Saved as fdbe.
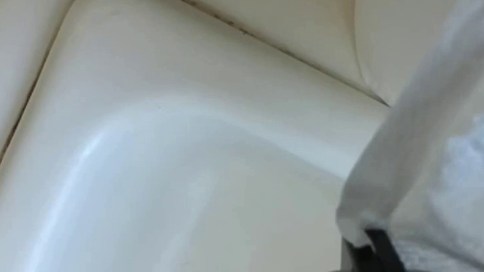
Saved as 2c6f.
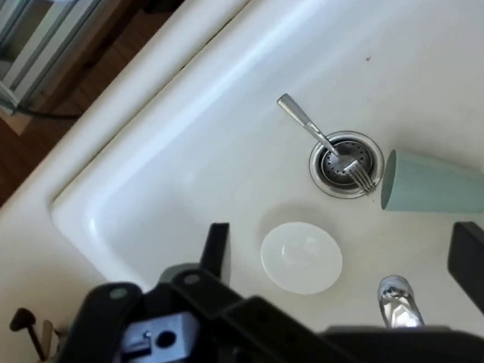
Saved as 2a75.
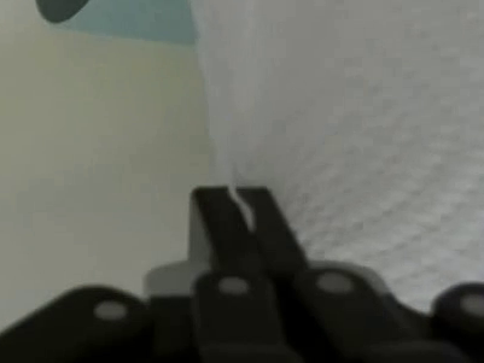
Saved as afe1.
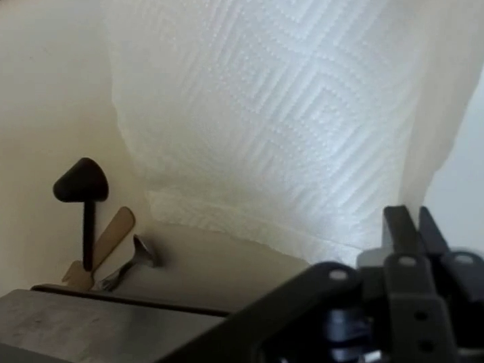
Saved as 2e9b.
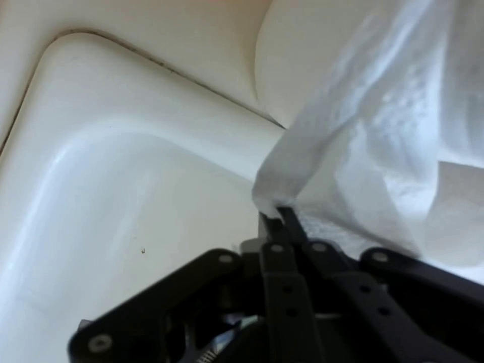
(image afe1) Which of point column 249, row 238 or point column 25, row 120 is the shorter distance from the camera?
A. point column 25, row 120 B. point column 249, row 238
B.
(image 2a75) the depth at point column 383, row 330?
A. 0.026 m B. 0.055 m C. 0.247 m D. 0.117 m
D.
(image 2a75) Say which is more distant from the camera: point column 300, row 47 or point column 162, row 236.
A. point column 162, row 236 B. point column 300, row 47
A.
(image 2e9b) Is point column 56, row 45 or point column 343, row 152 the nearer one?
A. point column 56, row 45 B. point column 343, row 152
B.
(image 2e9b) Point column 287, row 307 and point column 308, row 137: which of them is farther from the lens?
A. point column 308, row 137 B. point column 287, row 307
A.
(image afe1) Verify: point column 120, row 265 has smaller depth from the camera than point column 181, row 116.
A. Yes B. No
B.
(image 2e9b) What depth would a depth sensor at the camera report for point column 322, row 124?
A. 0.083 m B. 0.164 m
B.
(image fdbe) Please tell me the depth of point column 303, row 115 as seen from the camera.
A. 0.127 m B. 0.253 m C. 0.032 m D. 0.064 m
B.
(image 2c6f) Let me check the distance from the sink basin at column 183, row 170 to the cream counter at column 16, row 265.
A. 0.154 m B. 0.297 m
B.
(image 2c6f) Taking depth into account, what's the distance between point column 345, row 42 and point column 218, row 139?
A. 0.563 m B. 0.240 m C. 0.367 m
B.
